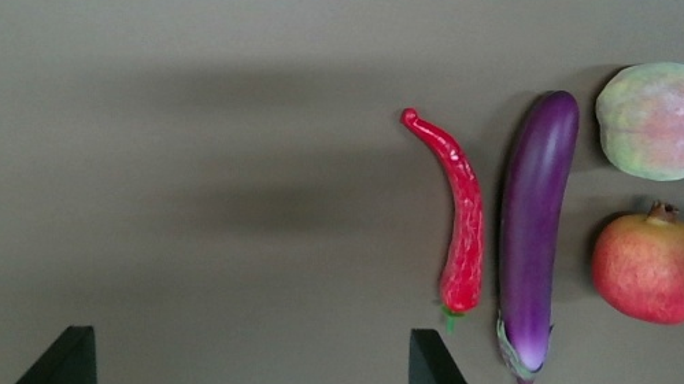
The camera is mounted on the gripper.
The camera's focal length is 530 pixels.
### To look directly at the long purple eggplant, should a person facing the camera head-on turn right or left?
left

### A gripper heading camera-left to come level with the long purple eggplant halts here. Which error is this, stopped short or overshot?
overshot

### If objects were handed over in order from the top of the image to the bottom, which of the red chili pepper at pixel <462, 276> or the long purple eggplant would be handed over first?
the long purple eggplant

